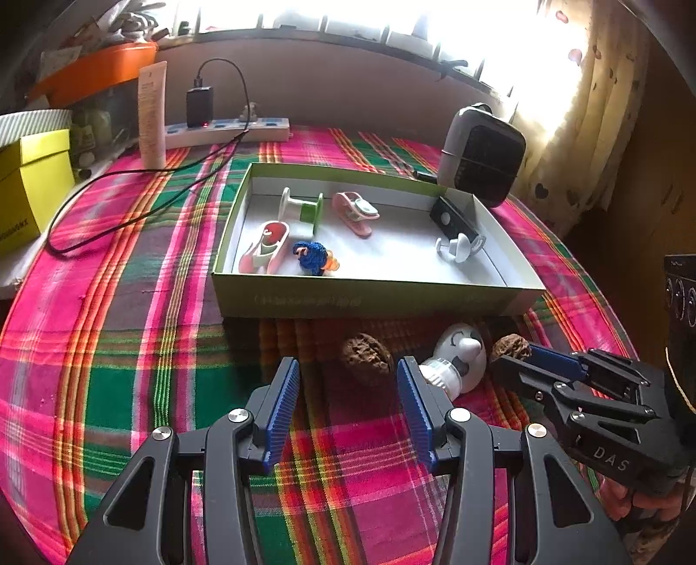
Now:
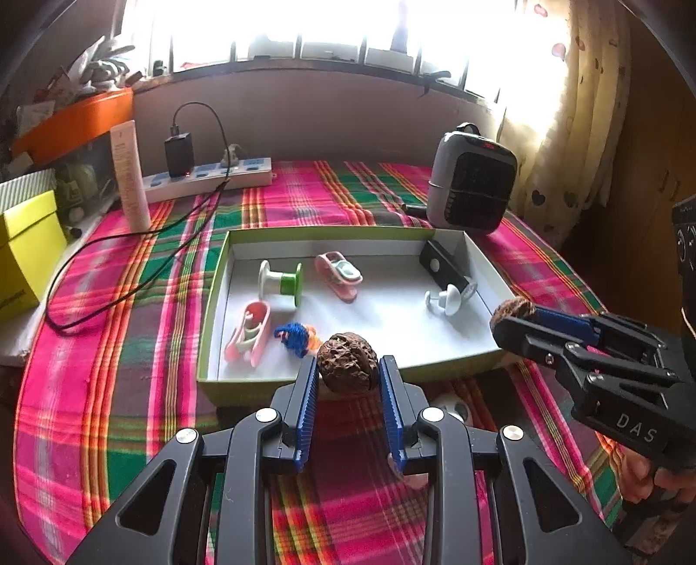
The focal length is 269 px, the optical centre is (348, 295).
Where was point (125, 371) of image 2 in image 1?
[125, 287]
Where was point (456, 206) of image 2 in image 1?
[466, 174]
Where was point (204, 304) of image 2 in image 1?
[219, 225]
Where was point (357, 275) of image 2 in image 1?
[374, 212]
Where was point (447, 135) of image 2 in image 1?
[462, 110]
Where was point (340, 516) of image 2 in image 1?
[352, 444]
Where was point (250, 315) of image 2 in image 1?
[269, 233]
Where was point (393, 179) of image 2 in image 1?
[405, 151]
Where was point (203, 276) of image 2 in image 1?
[219, 205]
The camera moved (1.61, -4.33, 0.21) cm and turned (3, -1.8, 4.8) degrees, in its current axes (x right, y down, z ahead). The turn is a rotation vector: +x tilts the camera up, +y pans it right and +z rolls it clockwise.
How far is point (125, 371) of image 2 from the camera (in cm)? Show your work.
In image 1: (125, 287)
Lens distortion: too large to triangulate
Depth ≈ 14.5 cm
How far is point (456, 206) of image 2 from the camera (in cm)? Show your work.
In image 1: (466, 174)
Lens distortion: too large to triangulate
Depth ≈ 29.8 cm
